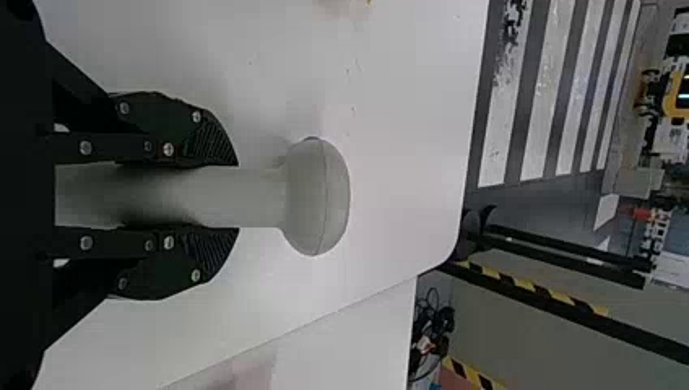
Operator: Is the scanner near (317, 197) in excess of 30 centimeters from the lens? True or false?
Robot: false
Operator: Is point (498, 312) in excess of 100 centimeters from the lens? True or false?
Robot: true
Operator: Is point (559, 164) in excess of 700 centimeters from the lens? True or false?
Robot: false
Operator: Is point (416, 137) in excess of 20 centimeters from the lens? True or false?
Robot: true
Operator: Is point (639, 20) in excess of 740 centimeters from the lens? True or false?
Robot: false
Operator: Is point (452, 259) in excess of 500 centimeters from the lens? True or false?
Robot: false
